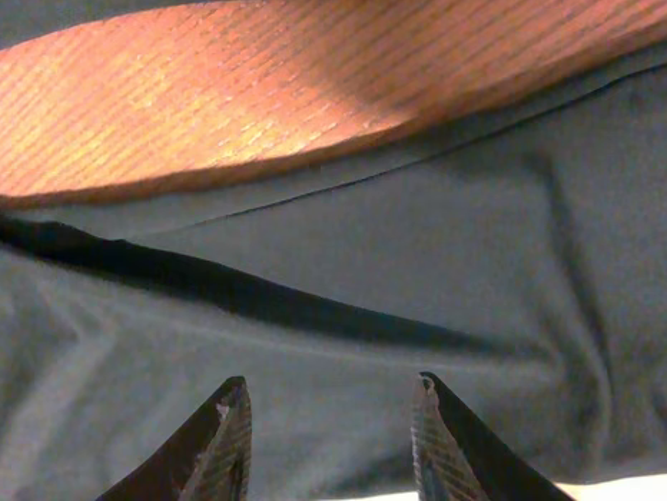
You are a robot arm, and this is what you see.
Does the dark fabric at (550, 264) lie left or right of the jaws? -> Right.
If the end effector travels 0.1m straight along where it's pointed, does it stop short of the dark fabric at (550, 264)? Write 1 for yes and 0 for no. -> 0
